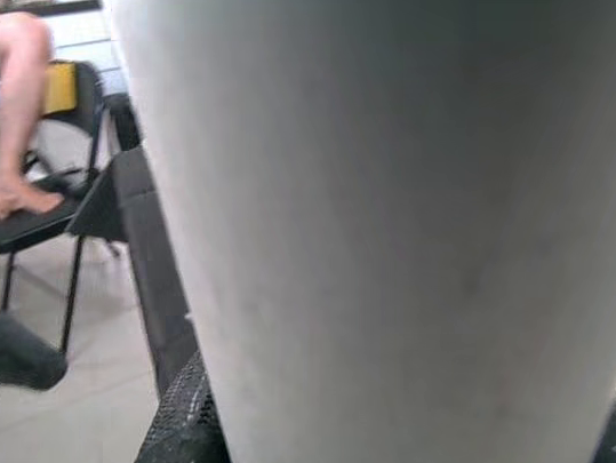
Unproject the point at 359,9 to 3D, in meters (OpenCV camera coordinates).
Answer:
(0.004, -0.018, 0.038)

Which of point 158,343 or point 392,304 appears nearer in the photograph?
point 392,304

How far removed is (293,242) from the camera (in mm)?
48

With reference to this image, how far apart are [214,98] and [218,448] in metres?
0.044

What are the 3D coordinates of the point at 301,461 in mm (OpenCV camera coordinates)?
(-1, 29, 60)

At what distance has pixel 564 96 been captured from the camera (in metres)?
0.039

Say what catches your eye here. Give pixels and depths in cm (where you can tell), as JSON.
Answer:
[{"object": "chair", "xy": [77, 112]}, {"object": "leg", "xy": [400, 242], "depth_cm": 4.5}]

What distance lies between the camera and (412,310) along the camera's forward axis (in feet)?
0.155

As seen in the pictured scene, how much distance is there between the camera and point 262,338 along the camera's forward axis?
55mm

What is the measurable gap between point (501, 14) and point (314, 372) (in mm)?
40

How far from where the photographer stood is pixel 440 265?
0.045 metres

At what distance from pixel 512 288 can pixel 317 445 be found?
0.102 ft

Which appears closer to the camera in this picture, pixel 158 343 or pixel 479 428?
pixel 479 428

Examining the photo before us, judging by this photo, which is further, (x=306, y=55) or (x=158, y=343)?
(x=158, y=343)

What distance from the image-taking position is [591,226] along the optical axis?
0.144 ft

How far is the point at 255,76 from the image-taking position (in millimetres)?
43

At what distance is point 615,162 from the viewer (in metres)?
0.042

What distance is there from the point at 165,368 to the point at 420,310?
0.329m
